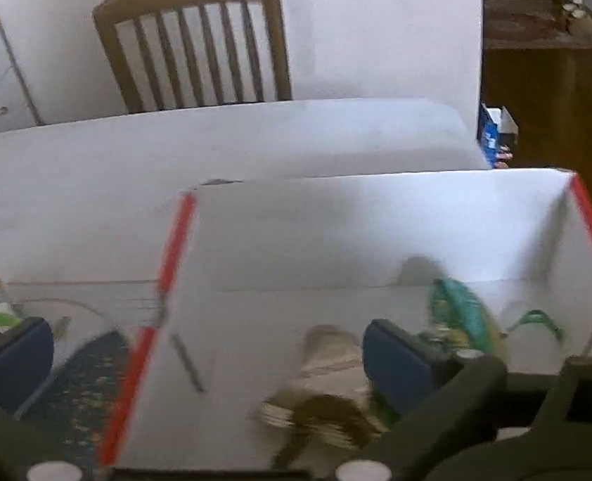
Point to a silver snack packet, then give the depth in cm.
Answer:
(328,356), 33.2 cm

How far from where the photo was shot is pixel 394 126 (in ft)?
1.916

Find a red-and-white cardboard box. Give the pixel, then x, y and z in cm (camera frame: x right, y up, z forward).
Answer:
[363, 230], at (4.9, 0.7, 38.0)

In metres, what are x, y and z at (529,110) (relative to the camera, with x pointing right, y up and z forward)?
(0.964, 0.500, 1.936)

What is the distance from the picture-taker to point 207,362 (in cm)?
37.0

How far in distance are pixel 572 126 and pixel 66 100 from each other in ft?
5.962

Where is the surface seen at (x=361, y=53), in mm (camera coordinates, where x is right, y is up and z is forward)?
(180, 483, 1305)

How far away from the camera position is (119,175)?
0.577m

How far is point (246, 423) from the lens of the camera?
343 millimetres

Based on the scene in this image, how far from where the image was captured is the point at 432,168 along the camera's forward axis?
52.2 cm

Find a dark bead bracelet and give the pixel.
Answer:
(321,420)

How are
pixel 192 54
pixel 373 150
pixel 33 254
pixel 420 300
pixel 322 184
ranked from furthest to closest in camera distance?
pixel 192 54 > pixel 373 150 > pixel 33 254 > pixel 420 300 > pixel 322 184

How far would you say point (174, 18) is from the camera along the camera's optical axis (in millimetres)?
1197

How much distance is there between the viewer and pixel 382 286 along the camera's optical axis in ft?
1.372

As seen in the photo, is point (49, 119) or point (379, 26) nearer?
point (379, 26)

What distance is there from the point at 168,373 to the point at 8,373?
21.7cm

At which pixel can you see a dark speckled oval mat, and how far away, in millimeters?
(82, 385), 378 millimeters

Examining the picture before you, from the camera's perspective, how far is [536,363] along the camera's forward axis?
349 millimetres

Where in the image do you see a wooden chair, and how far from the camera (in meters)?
(195, 40), 1.243 meters

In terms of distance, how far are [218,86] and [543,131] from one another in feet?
4.176

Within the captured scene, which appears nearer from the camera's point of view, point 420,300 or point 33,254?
point 420,300

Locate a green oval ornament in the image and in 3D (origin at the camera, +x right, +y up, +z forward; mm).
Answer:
(462, 314), at (105, -47, 317)

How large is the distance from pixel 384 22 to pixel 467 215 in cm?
103.7
